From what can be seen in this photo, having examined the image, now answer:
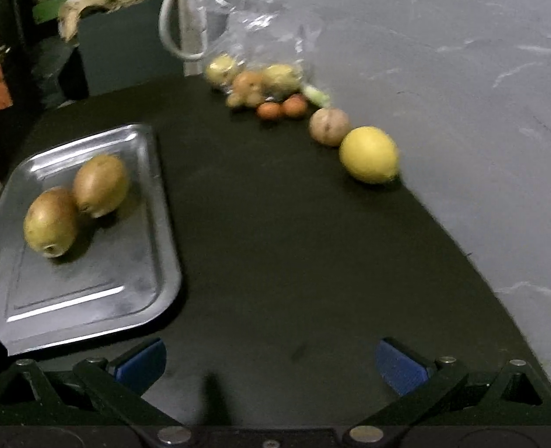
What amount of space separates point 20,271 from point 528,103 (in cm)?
45.0

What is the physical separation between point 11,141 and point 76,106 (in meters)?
1.337

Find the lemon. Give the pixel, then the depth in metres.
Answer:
(369, 155), 0.304 metres

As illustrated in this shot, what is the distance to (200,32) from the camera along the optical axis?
29.44 inches

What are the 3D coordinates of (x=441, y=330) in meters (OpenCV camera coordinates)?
(0.127, 0.077, 0.217)

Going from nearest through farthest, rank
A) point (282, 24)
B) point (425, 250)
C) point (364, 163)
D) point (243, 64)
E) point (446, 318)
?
1. point (446, 318)
2. point (425, 250)
3. point (364, 163)
4. point (282, 24)
5. point (243, 64)

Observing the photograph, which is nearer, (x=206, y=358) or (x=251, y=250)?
(x=206, y=358)

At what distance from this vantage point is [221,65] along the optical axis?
478 mm

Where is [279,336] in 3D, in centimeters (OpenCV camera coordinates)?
(0.3, 7.5, 21.2)

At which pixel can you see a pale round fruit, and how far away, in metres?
[329, 126], 0.365 metres

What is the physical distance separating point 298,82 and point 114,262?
14.53 inches

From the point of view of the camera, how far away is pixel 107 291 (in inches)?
9.04

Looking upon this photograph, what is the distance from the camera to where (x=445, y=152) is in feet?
0.909

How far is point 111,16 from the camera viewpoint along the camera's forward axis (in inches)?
35.04

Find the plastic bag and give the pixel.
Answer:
[263,39]

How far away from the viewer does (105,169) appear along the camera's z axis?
26.3 cm

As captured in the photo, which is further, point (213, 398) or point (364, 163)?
point (364, 163)

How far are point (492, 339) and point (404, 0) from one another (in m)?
0.325

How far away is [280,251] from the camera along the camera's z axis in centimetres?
26.6

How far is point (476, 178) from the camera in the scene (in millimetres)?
247

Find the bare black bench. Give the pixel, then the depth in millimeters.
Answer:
(289, 244), 272 millimeters
